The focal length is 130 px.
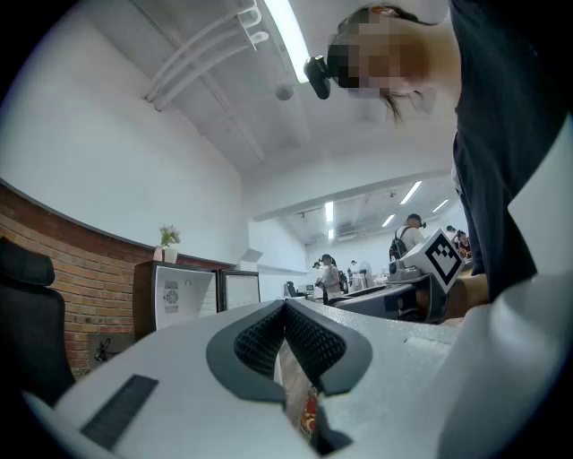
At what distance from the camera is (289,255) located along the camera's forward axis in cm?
385.1

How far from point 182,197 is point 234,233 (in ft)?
2.87

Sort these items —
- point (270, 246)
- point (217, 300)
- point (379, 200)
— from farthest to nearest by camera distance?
point (379, 200) > point (270, 246) > point (217, 300)

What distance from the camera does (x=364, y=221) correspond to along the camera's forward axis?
15.581ft

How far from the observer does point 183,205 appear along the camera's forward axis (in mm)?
1187

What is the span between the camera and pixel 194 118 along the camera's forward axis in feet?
4.26

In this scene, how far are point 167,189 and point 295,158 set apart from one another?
1881 millimetres

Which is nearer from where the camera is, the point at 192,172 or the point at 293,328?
the point at 293,328

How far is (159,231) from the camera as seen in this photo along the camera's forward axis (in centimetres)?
76.7

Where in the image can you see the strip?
(310,415)

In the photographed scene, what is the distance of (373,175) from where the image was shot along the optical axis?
64.01 inches

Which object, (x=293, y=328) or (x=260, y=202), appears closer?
(x=293, y=328)

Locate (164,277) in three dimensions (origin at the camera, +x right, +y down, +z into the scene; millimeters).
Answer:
(-743, 282, 637)

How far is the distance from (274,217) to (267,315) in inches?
84.05

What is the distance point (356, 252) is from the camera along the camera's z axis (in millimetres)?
4685

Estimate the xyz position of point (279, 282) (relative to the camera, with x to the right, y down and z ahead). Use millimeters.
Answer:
(-163, 1282, 3239)

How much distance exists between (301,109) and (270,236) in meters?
2.46

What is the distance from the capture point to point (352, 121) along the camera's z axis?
1771mm
